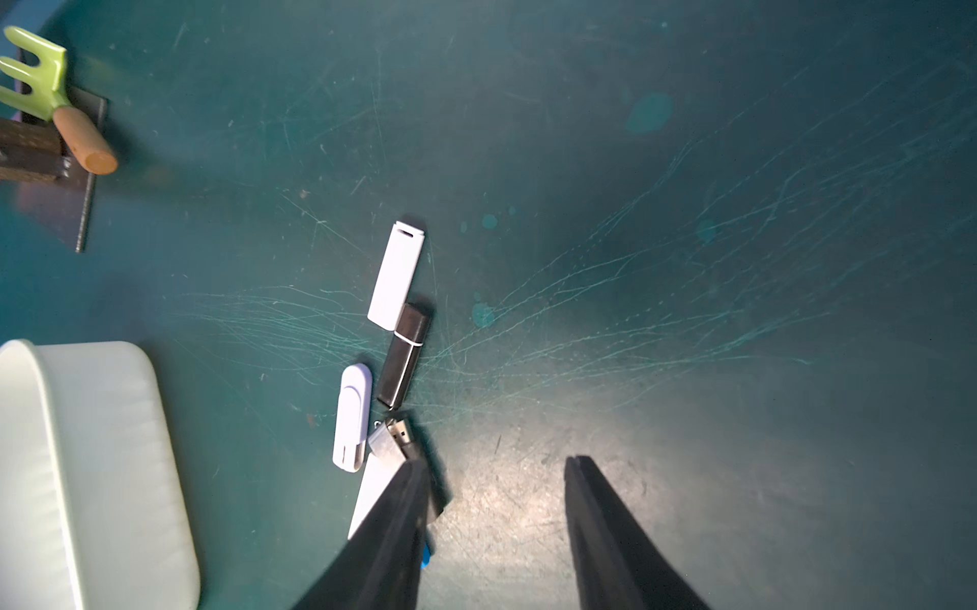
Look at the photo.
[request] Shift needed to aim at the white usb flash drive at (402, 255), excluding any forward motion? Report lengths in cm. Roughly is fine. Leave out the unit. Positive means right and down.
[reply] (-5, -2)
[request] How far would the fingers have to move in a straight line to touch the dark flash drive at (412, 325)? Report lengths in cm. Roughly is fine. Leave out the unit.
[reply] 11
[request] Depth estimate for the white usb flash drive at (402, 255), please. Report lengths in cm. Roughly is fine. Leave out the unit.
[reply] 20
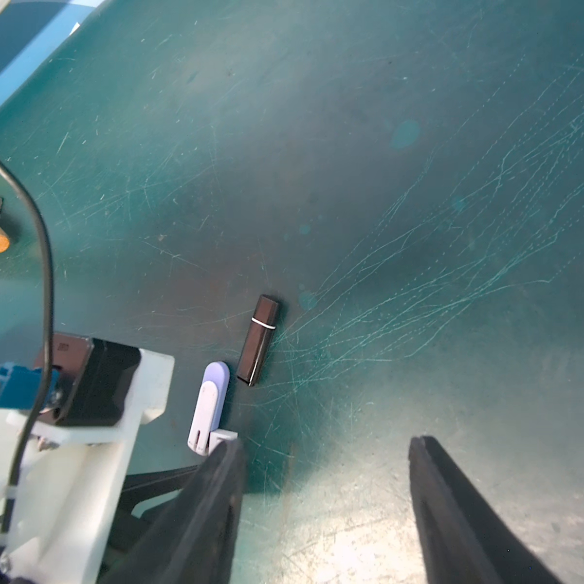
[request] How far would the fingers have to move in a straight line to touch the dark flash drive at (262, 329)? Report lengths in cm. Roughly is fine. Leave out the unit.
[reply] 14
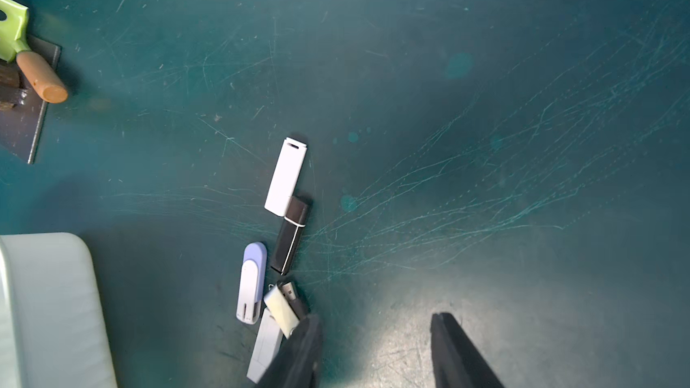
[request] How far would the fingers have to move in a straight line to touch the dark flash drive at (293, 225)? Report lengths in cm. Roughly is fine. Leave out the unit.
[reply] 13
